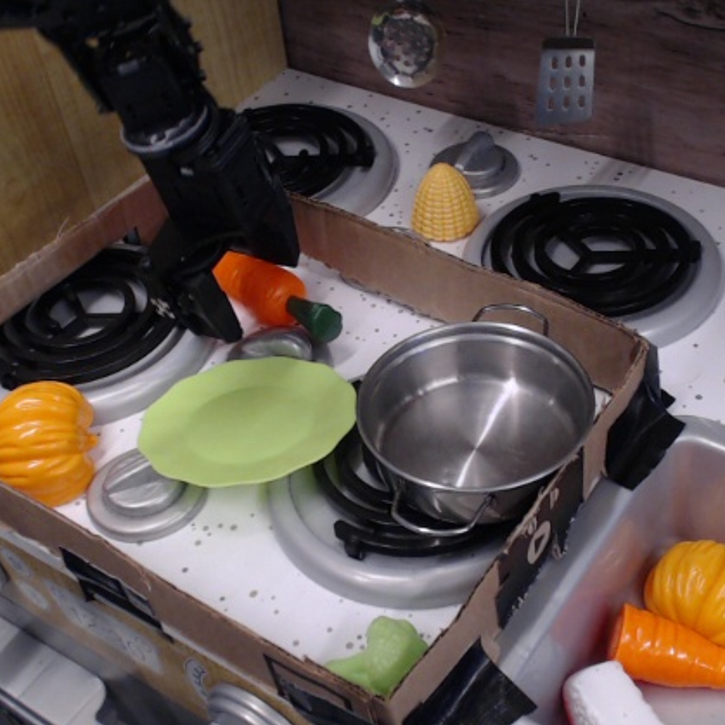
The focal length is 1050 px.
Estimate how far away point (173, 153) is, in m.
0.452
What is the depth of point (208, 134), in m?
0.450
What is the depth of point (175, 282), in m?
0.488
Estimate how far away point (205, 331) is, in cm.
53.2
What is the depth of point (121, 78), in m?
0.433
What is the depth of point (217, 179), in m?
0.452
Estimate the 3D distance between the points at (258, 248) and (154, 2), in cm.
16.3
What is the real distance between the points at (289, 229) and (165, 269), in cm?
7.6
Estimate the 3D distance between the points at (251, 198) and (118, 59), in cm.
7.9
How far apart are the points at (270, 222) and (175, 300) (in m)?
0.072
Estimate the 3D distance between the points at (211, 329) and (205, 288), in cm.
4.1
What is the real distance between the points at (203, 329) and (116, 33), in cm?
14.6
